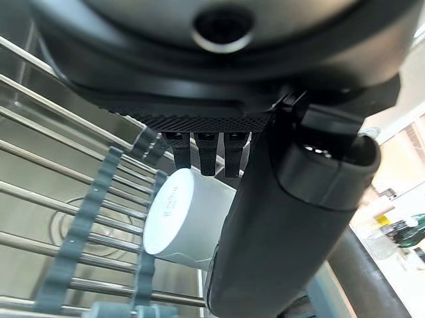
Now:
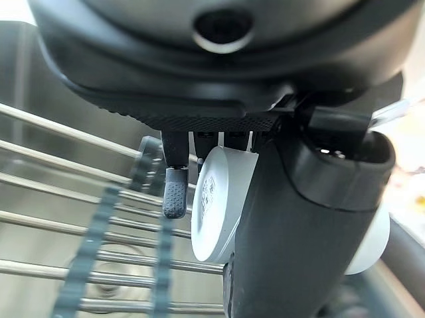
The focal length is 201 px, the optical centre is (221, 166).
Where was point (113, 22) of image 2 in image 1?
on the gripper
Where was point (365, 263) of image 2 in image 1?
hidden
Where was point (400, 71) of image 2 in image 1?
on the gripper
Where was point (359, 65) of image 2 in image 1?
on the gripper
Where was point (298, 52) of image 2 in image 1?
on the gripper
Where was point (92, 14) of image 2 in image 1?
on the gripper
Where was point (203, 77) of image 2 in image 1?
on the gripper
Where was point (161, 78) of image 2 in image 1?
on the gripper
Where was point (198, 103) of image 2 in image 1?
on the gripper
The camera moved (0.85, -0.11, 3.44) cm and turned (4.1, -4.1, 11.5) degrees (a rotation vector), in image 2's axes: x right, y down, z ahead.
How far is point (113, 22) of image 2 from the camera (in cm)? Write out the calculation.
Match in image 1: it moves with the camera, so can't triangulate
Depth by eye ≈ 4.4 cm
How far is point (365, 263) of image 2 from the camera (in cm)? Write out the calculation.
Match in image 1: hidden, so can't triangulate
Depth by eye ≈ 11.3 cm
